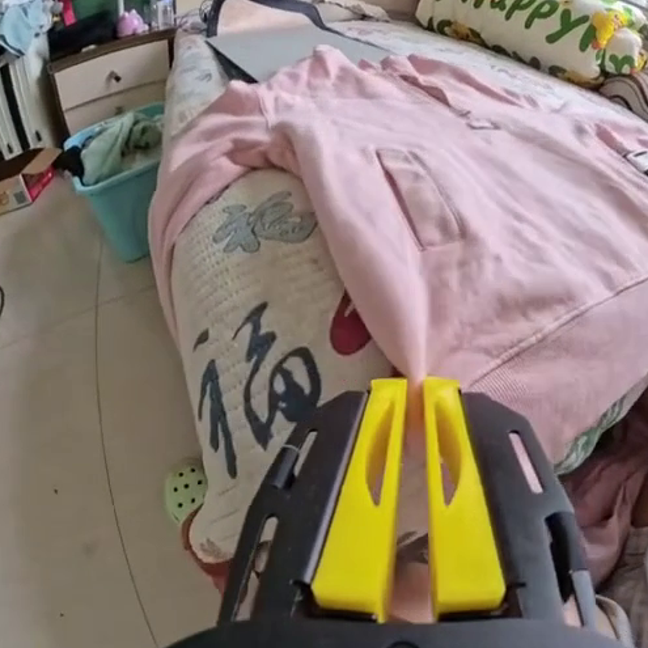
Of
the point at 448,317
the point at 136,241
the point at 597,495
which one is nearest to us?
the point at 448,317

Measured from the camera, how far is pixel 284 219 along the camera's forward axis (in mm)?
325

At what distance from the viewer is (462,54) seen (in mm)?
1129

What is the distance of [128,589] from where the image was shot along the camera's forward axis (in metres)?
0.539

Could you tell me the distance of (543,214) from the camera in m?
0.314

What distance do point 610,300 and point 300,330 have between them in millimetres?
252

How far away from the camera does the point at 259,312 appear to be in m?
0.261

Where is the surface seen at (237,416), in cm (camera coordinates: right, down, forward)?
(-5.5, 5.6, 22.5)

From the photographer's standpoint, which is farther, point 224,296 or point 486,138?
point 486,138

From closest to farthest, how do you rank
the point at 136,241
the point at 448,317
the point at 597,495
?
1. the point at 448,317
2. the point at 597,495
3. the point at 136,241

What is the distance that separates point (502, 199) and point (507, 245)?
93 millimetres

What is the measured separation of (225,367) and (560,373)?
0.752ft

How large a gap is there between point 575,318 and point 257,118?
0.438 meters

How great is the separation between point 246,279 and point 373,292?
0.359ft

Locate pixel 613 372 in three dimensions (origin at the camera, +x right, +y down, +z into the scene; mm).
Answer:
(219, 32, 220)

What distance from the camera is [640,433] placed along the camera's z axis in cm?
49.3

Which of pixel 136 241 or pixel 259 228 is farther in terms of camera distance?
pixel 136 241

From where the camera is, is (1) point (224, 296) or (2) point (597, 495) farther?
(2) point (597, 495)

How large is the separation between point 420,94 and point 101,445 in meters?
0.929

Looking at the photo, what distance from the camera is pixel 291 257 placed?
0.292 m

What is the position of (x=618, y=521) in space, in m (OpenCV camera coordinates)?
(0.412, 0.281, 0.357)

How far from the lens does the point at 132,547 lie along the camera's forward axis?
590 millimetres

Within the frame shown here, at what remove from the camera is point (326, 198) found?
0.287 m
